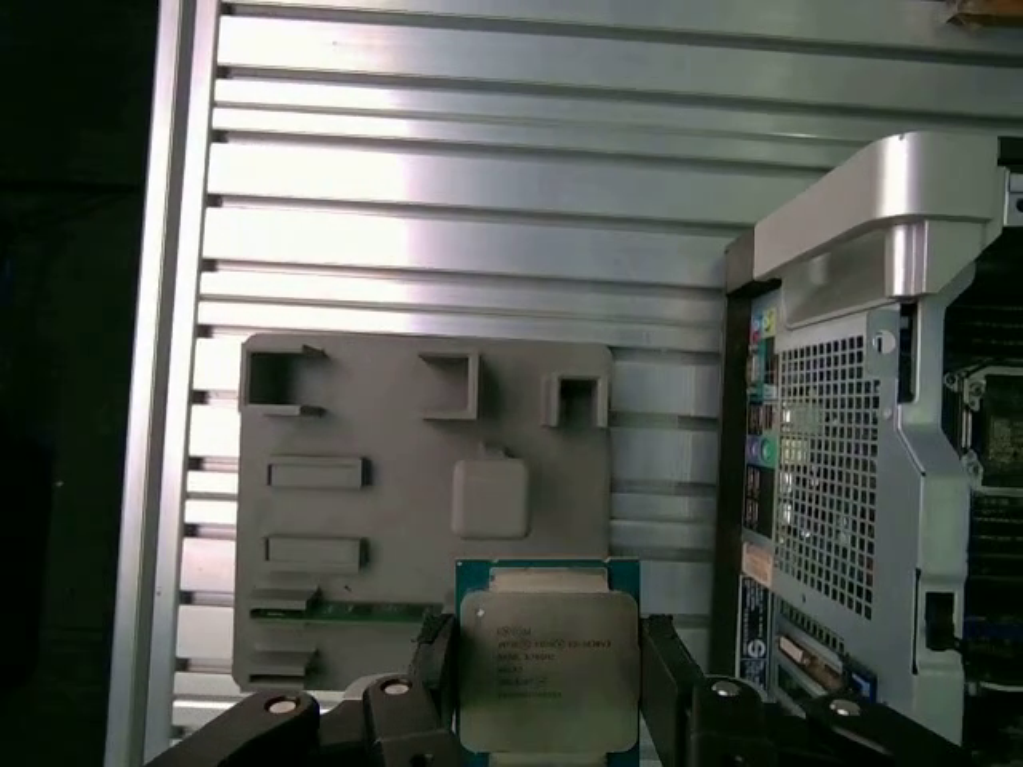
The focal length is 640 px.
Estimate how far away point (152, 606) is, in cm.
37.7
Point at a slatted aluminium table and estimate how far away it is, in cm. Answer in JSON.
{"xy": [481, 160], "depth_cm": 38.4}
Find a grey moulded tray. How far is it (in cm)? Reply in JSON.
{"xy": [402, 416], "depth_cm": 37.3}
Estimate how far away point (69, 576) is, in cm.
118.1
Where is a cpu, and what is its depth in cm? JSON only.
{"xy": [544, 662], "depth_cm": 15.0}
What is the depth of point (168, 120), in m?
0.380
